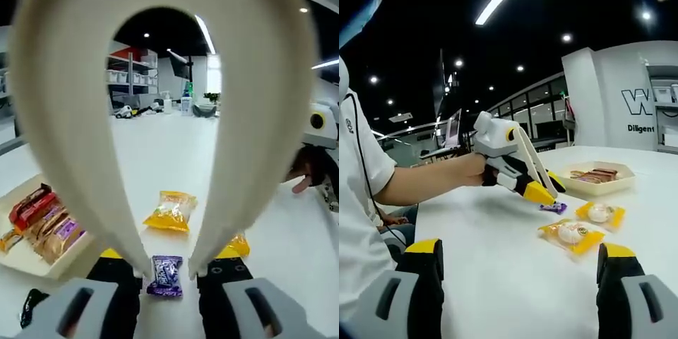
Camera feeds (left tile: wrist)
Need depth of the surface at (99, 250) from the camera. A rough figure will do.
approx. 14 cm
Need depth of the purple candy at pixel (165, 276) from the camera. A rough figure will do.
approx. 11 cm
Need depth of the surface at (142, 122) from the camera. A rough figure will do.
approx. 85 cm
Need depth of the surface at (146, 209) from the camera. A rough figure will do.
approx. 21 cm
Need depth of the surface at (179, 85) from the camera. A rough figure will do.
approx. 389 cm
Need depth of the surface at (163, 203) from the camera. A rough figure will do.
approx. 19 cm
